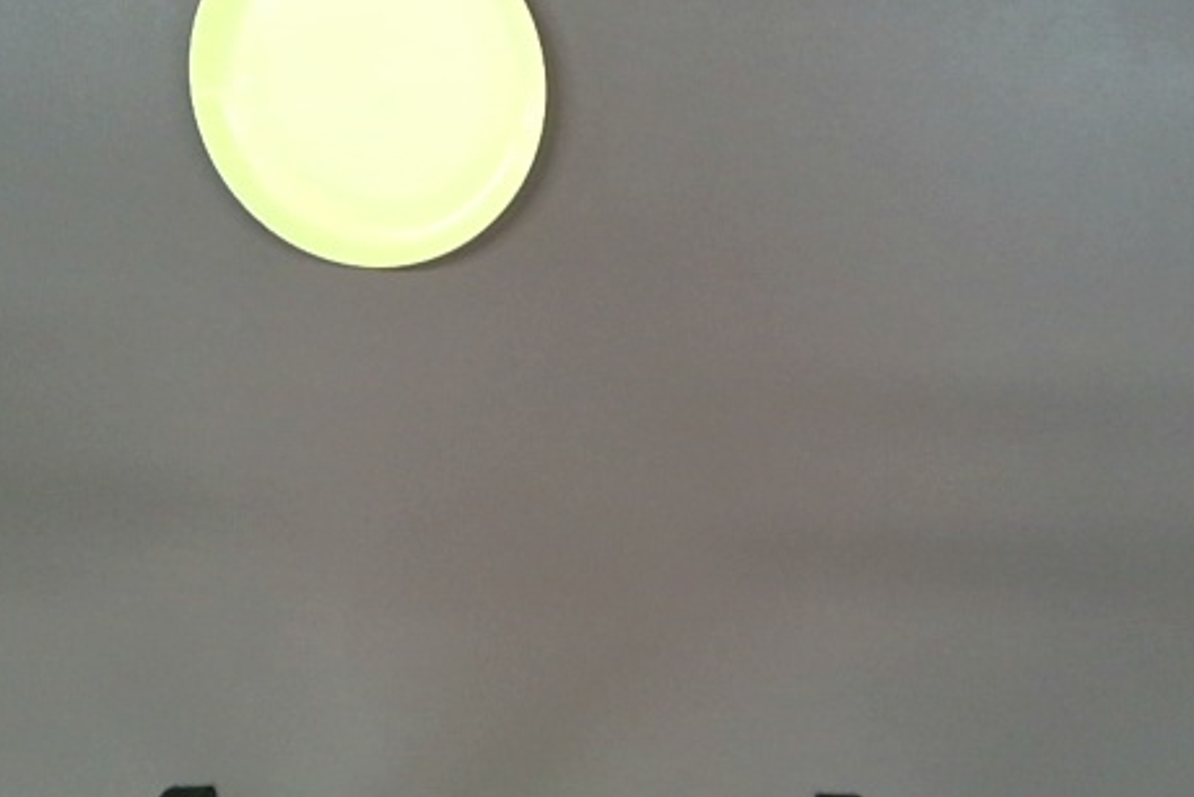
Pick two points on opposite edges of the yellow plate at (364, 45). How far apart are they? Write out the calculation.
Real span: about 18.6 cm
Edge pixels: (190, 79), (543, 79)
Span in pixels = 543 - 190 = 353 px
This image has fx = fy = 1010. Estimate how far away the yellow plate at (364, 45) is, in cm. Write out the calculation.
Distance = focal length * real span / span in pixels = 1010 * 18.6 / 353 = 53.2 cm
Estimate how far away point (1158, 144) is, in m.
0.552
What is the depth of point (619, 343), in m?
0.586
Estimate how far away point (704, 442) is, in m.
0.606
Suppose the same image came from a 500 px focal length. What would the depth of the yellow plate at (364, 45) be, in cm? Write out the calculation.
Distance = focal length * real span / span in pixels = 500 * 18.6 / 353 = 26.3 cm
